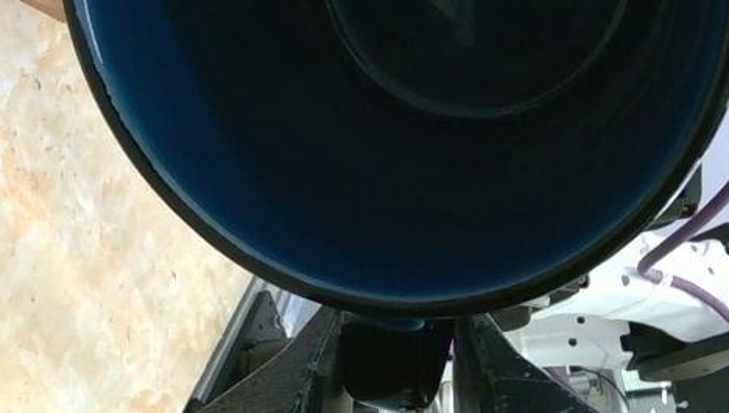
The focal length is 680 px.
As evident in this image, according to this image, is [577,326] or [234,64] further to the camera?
[577,326]

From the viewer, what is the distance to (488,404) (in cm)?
8.7

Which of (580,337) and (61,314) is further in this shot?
(580,337)

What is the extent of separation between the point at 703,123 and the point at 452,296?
0.047 metres

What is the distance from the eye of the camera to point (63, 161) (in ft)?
1.409

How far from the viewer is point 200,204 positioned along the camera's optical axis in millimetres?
115

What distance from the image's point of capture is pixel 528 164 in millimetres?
129

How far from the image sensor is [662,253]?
403mm

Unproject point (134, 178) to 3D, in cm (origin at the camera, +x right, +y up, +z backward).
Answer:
(-16.9, 2.0, -50.7)

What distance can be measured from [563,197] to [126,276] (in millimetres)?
415

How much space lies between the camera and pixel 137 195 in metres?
0.505

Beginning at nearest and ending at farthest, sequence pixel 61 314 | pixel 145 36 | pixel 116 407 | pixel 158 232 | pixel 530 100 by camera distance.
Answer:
1. pixel 145 36
2. pixel 530 100
3. pixel 61 314
4. pixel 116 407
5. pixel 158 232

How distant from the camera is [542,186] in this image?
0.122m

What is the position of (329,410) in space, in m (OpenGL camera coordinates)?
(-0.005, -0.029, -0.095)

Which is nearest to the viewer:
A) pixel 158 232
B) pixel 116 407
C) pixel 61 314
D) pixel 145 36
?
pixel 145 36

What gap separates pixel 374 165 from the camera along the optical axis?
5.59 inches

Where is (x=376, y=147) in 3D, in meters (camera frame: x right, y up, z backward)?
(0.003, 0.013, -0.145)

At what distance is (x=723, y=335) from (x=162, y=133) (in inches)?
18.64

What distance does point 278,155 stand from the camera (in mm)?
134

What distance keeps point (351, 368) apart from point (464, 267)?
0.030 metres

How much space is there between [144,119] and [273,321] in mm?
585

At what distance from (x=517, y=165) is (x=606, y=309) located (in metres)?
0.347
